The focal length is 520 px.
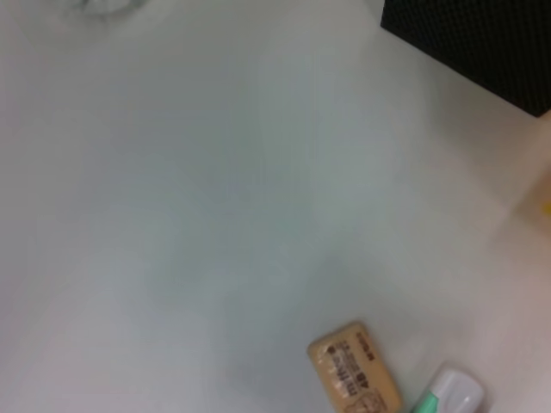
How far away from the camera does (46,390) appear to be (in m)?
0.197

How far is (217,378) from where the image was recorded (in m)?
0.192

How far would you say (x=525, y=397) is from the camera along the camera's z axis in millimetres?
182

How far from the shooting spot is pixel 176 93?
8.19 inches

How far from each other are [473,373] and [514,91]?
0.101 m

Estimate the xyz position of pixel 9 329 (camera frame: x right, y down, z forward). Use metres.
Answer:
(-0.104, 0.047, 0.201)

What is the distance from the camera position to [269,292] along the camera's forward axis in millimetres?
194

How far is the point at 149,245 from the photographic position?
0.659 feet

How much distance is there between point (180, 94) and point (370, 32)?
0.079 m

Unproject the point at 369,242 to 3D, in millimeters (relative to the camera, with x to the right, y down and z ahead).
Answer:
(33, 13, 194)

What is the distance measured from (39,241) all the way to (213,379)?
8.7 centimetres

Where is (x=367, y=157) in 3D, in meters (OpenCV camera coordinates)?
(0.033, -0.019, 0.198)

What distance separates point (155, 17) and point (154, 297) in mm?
112

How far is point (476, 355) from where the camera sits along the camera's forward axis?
7.30 inches

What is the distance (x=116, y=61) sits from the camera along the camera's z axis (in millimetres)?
212

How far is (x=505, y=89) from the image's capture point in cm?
19.0

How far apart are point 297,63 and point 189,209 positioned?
0.234ft

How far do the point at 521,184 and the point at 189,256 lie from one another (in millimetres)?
126
